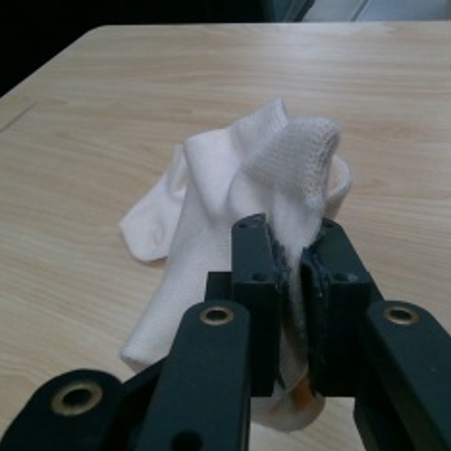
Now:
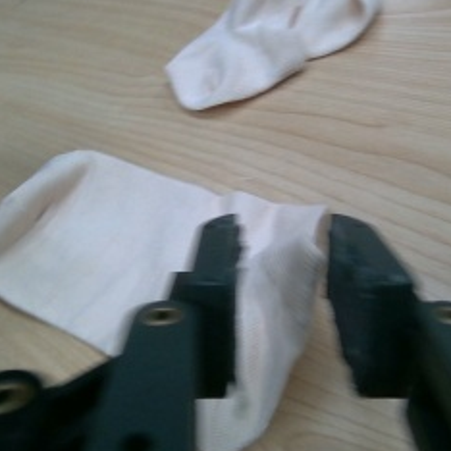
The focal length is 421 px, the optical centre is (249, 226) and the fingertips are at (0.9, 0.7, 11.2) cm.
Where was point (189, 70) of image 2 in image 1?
[138, 225]
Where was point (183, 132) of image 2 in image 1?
[136, 278]
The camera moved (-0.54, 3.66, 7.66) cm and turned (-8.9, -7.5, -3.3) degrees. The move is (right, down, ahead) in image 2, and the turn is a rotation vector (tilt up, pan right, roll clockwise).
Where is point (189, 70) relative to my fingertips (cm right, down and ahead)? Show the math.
Match in image 1: (138, 225)
Lens distortion: small
Without the rotation = (138, 225) rotated by (8.9, 7.5, 3.3) degrees = (196, 155)
Parallax in y = 155 - 70 = 85 px
Pixels from centre = 155 - 226 = -71 px
Depth = (focal length * move down - pixels from centre * move ahead) / parallax = (421 * 3.66 - (-71) * 7.66) / 85 = (1540.86 - (-543.86)) / 85 = 2084.72 / 85 = 24.5 cm
Right of the camera = (x - centre x) * depth / focal length = (189 - 249) * 24.5 / 421 = -3.5 cm
Down from the camera = (y - centre y) * depth / focal length = (70 - 226) * 24.5 / 421 = -9.1 cm
Offset = (right, down, depth) - fingertips = (-3.5, -9.1, 24.5) - (0.9, 0.7, 11.2) = (-4.4, -9.8, 13.3) cm
Would closing now pinch that exact spot? no
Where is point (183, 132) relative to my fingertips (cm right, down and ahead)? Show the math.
Match in image 1: (136, 278)
Lens distortion: small
Without the rotation = (136, 278) rotated by (8.9, 7.5, 3.3) degrees = (193, 207)
Parallax in y = 207 - 132 = 75 px
Pixels from centre = 207 - 226 = -19 px
Depth = (focal length * move down - pixels from centre * move ahead) / parallax = (421 * 3.66 - (-19) * 7.66) / 75 = (1540.86 - (-145.54)) / 75 = 1686.4 / 75 = 22.5 cm
Right of the camera = (x - centre x) * depth / focal length = (183 - 249) * 22.5 / 421 = -3.5 cm
Down from the camera = (y - centre y) * depth / focal length = (132 - 226) * 22.5 / 421 = -5.0 cm
Offset = (right, down, depth) - fingertips = (-3.5, -5.0, 22.5) - (0.9, 0.7, 11.2) = (-4.4, -5.7, 11.3) cm
Would closing now pinch that exact spot? no
